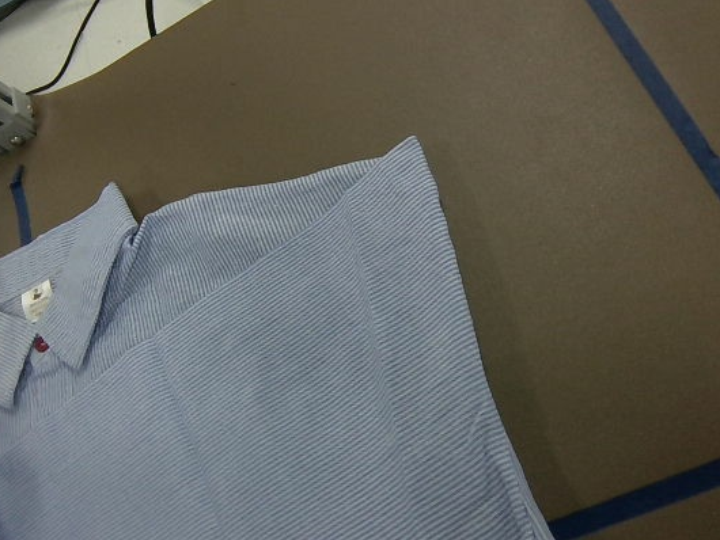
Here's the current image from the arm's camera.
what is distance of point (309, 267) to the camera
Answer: 0.354 m, roughly.
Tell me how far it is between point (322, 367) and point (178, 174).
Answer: Approximately 0.174 m.
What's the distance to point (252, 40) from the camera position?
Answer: Close to 0.429 m.
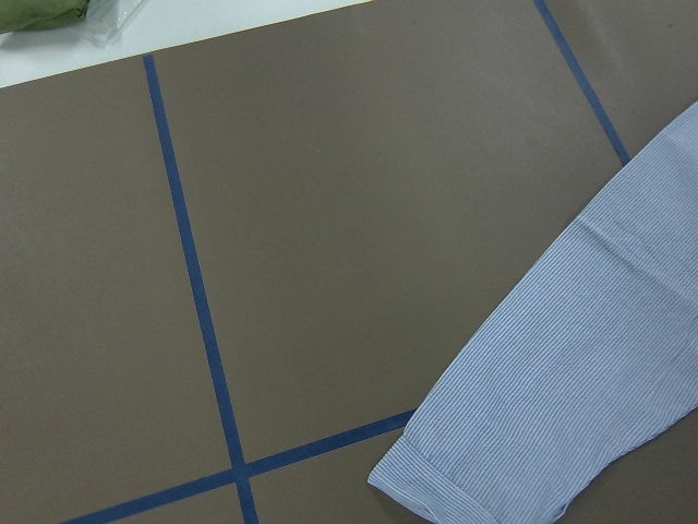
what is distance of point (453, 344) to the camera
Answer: 0.412 m, roughly.
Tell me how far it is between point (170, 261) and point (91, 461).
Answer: Approximately 0.164 m.
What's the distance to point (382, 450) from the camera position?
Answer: Close to 0.386 m.
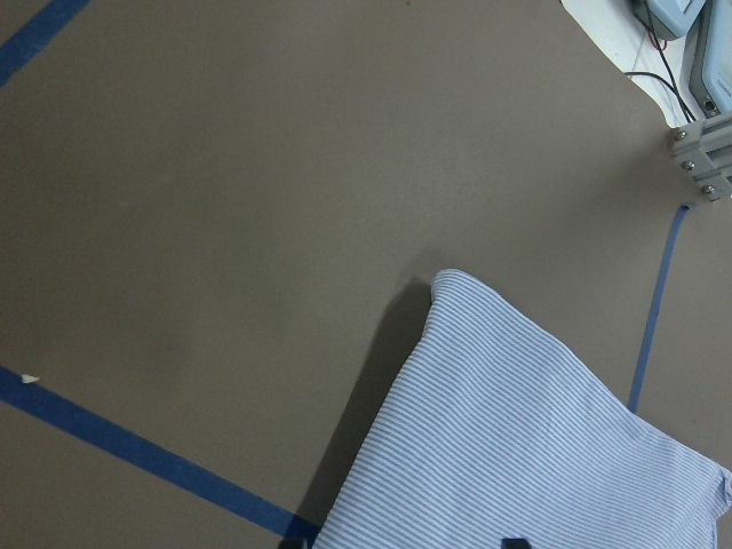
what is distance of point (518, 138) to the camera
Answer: 0.352 m, roughly.
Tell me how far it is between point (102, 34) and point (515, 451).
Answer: Approximately 0.290 m.
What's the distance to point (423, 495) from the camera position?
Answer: Close to 0.256 m.
